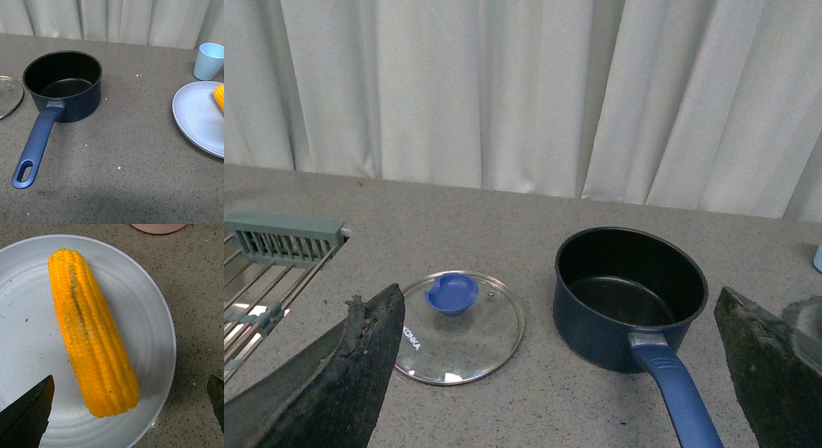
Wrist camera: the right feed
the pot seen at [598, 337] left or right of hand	right
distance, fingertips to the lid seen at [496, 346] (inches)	13
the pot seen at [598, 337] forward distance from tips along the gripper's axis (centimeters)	19
